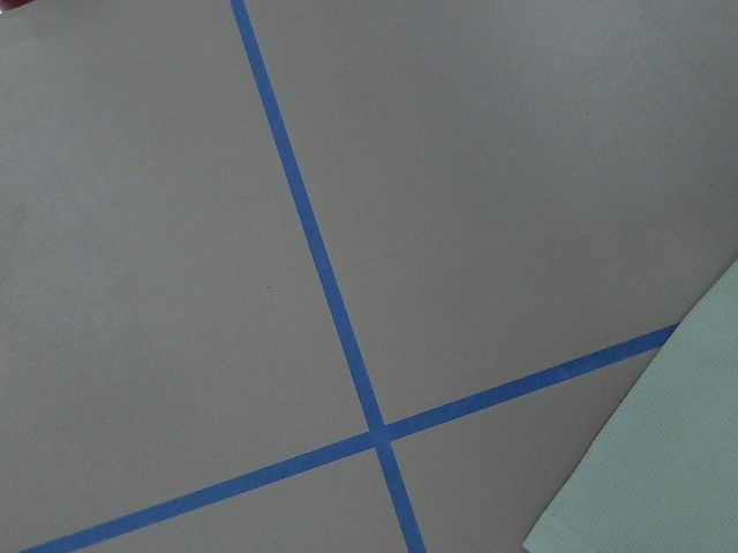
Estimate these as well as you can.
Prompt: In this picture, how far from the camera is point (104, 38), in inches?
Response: 15.9

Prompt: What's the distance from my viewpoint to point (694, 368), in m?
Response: 0.322

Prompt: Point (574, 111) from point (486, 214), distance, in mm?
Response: 97

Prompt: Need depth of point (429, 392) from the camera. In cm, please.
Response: 33.2

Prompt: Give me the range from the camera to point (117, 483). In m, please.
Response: 0.333

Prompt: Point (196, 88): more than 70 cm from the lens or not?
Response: no

